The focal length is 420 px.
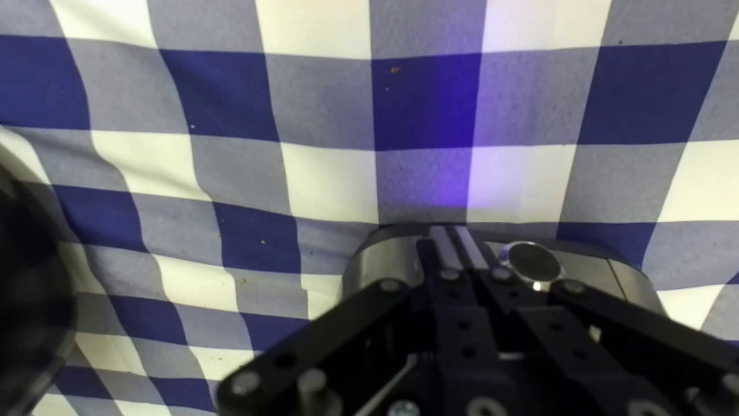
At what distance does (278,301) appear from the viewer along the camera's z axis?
259 millimetres

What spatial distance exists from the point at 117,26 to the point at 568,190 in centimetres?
20.9

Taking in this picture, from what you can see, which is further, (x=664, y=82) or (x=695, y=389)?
(x=664, y=82)

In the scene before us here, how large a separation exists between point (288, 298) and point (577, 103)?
0.608 ft

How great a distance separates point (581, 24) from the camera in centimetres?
15.8

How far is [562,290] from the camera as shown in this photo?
123 mm

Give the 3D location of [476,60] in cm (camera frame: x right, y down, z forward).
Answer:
(4.2, -5.9, 16.9)

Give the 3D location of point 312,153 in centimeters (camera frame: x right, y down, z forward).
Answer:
(-2.7, -2.6, 20.0)

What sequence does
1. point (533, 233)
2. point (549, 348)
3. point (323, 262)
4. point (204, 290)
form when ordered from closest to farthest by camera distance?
point (549, 348) < point (533, 233) < point (323, 262) < point (204, 290)

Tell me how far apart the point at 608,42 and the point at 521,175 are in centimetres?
6.2

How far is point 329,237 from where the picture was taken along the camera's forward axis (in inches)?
8.92

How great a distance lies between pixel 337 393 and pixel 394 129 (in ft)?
0.40

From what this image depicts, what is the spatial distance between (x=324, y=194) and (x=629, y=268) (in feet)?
0.48

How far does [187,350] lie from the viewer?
0.30 m

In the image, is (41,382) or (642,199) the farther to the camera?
(41,382)

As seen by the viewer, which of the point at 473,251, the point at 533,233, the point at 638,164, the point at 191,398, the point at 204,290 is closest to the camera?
the point at 473,251

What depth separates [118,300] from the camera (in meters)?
0.27

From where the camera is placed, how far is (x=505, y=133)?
184mm

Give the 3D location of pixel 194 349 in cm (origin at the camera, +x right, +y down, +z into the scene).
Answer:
(-12.3, 9.8, 29.6)

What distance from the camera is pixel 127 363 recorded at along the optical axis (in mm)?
313

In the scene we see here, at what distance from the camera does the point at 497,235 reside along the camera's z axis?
20.9 centimetres

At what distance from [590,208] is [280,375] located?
17.1 cm
